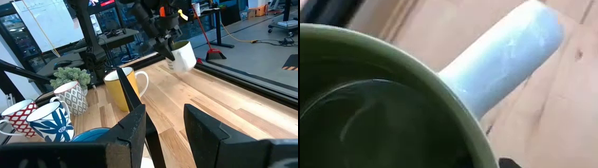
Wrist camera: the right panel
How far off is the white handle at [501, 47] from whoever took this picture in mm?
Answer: Approx. 109 mm.
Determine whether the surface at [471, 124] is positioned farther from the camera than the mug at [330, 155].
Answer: No.
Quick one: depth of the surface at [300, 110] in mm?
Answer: Approx. 130 mm.
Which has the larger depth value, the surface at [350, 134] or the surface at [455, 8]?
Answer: The surface at [455, 8].
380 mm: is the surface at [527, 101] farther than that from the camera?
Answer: No.
